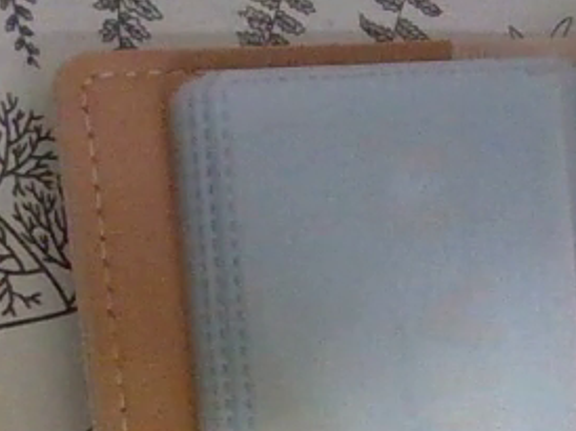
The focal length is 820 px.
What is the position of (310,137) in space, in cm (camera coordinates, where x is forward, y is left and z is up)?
(10.1, -0.2, 0.9)

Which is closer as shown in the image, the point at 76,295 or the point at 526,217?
the point at 76,295

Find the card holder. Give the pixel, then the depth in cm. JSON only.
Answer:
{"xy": [148, 398], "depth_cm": 9.6}

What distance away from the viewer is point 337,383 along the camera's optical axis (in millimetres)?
103

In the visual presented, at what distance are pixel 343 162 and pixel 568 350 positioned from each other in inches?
1.81

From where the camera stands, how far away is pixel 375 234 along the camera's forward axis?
4.15 inches

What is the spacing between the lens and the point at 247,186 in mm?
97

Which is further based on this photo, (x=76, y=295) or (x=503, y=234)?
(x=503, y=234)

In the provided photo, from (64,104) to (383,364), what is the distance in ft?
0.168

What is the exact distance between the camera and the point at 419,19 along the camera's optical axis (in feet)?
0.409

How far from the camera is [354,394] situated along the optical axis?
10.4 centimetres

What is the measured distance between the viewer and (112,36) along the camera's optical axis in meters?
0.103

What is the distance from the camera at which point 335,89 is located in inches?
4.06

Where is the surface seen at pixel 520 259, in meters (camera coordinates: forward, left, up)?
(0.117, -0.032, -0.006)

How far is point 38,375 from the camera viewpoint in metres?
0.097
